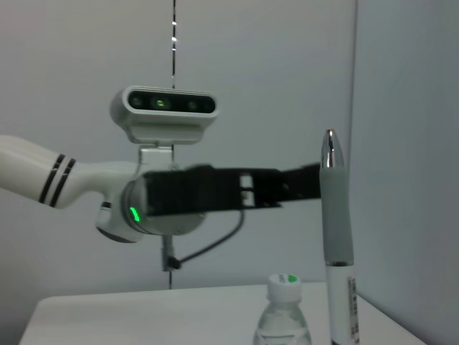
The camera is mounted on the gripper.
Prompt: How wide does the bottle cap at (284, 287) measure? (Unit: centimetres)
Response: Around 3.0 centimetres, I'd say.

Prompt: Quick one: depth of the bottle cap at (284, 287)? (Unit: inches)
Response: I'd say 15.7 inches.

